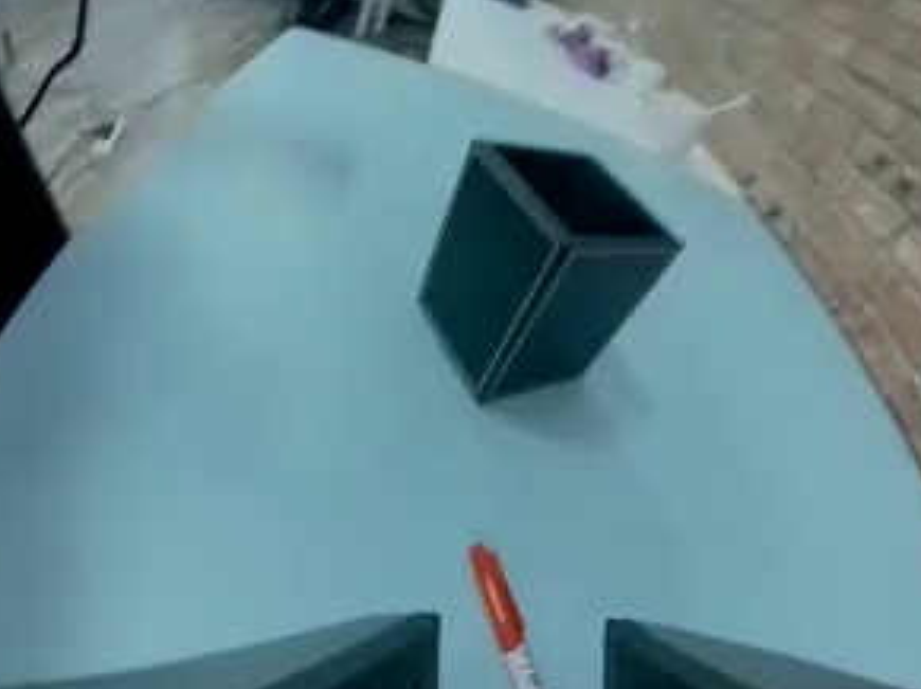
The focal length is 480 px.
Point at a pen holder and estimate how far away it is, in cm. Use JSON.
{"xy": [547, 268], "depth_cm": 19.5}
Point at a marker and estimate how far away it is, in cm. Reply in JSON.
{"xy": [503, 614], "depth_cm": 19.1}
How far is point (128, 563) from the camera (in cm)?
14.6
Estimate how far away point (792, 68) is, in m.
0.704
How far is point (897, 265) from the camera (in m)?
0.504
